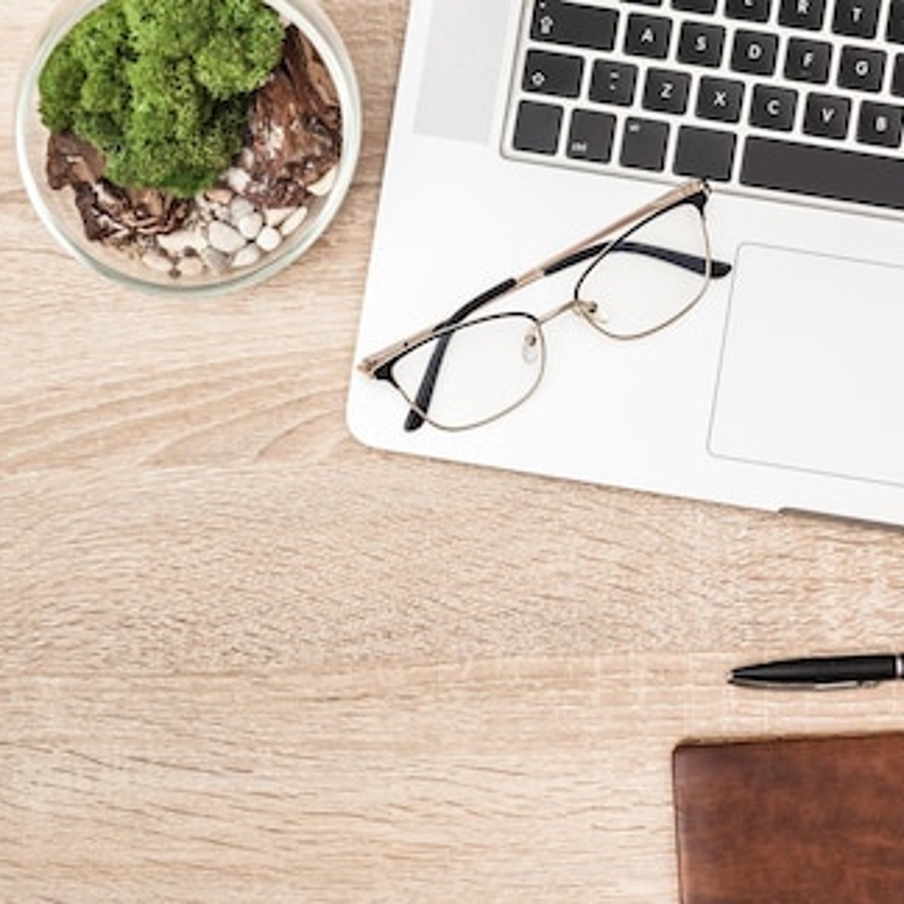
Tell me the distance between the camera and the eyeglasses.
923 mm
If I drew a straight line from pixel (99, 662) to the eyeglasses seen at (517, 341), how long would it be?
183 mm
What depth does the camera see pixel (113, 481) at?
945 mm
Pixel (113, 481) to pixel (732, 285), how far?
224 mm
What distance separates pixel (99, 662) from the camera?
946 mm
